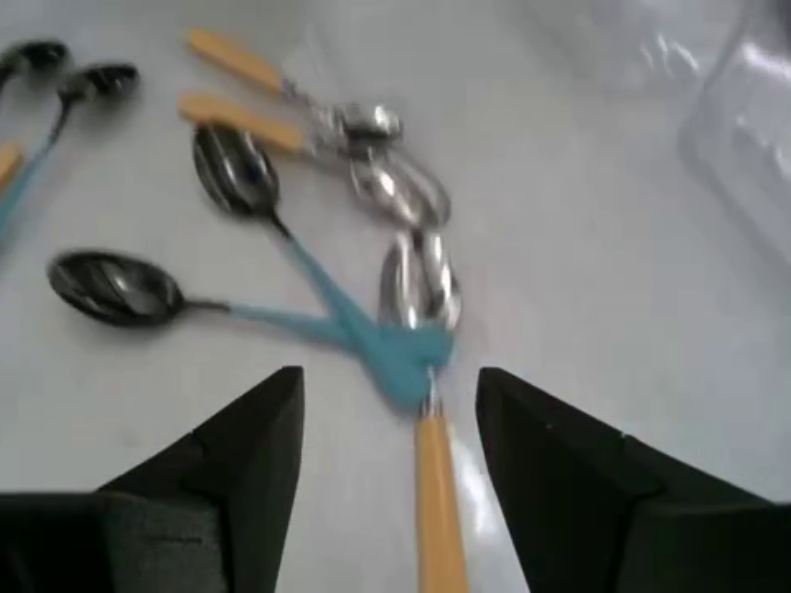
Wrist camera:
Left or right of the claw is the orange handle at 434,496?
Right

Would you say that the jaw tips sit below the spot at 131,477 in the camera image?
No

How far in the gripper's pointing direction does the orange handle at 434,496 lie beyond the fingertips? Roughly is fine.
3 inches

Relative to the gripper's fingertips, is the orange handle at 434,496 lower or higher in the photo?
Lower

